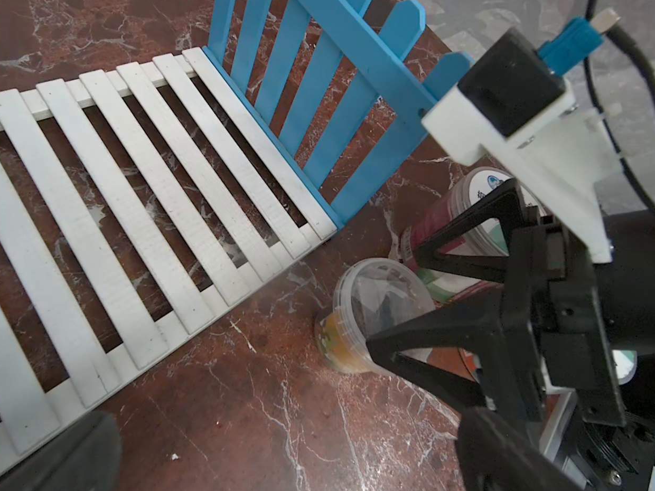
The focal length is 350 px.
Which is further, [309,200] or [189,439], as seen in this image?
[309,200]

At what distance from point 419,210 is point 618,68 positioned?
1.242 ft

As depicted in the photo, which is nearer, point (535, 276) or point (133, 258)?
point (535, 276)

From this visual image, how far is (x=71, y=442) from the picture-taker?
2.96 inches

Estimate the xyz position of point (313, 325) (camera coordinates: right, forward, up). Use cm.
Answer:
(-1.3, 27.6, -5.7)

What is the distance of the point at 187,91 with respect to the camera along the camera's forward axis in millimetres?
292

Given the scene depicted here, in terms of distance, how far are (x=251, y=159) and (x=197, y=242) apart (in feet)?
0.33

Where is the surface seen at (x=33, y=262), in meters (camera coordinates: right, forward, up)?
(-0.175, 0.192, -0.010)

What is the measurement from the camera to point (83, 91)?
252mm

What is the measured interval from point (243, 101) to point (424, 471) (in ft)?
1.02

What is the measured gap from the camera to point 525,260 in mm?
169

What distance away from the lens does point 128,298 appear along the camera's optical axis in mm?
209

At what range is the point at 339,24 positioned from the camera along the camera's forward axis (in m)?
0.21

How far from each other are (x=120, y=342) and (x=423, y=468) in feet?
0.73

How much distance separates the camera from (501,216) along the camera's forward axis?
0.24 m

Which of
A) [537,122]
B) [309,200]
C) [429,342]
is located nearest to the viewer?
[537,122]

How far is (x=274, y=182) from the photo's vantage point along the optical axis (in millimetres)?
314

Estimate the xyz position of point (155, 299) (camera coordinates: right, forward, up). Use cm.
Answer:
(-11.6, 22.7, -3.3)

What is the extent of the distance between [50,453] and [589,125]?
21.9 cm

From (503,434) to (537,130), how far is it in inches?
4.35

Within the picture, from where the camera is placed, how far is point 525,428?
0.16 metres

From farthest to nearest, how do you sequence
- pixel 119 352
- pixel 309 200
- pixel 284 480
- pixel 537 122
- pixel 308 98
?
pixel 309 200, pixel 308 98, pixel 284 480, pixel 119 352, pixel 537 122

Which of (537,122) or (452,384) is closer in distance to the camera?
(537,122)
